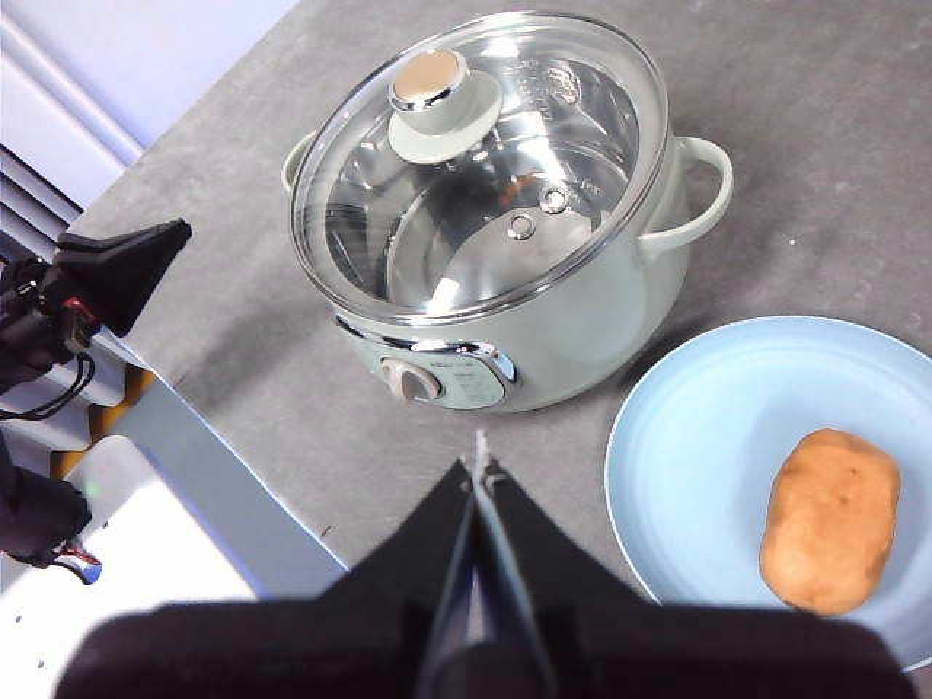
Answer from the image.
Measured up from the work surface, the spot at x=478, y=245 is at 2.7cm.
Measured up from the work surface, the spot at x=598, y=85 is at 11.8cm.
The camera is 39.9cm above the work surface.
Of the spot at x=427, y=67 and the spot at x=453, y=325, the spot at x=427, y=67 is higher.
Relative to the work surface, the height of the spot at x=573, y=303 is 11.0cm.
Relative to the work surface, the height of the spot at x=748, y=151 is 0.0cm.
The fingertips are 27.7cm off the work surface.
